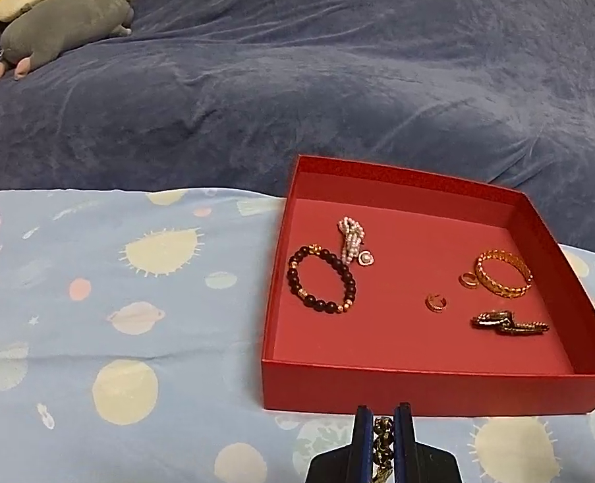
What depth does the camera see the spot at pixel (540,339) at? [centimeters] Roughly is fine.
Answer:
28 centimeters
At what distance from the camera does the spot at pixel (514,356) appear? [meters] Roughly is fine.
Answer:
0.27 meters
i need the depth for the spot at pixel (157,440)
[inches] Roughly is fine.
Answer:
8 inches
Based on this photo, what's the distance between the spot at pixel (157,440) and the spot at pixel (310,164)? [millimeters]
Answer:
276 millimeters
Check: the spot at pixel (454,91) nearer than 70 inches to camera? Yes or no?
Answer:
yes
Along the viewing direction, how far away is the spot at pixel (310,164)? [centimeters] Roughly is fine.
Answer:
39 centimeters
